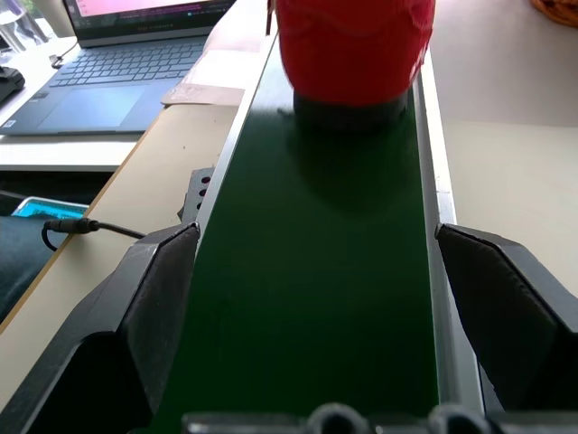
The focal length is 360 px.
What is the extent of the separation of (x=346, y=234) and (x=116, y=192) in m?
0.199

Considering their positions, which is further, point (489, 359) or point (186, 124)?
point (186, 124)

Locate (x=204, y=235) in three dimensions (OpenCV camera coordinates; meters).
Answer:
(-0.034, 0.007, 0.145)

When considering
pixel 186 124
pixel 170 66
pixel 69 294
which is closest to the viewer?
pixel 69 294

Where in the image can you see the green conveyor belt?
[317, 298]

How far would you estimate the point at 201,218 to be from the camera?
0.508 ft

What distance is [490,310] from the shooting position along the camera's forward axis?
7.5 centimetres

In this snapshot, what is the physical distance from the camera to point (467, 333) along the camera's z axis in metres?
0.085

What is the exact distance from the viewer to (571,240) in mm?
171

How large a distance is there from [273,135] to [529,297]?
0.146m

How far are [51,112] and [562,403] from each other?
0.648 m

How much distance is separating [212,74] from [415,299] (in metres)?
0.296

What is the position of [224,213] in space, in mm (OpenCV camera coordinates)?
(-28, -2, 155)

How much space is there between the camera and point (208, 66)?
348 millimetres

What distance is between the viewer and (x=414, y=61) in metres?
0.158

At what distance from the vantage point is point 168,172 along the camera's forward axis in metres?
0.265

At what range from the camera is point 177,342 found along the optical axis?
0.082 m

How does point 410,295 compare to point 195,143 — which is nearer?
point 410,295
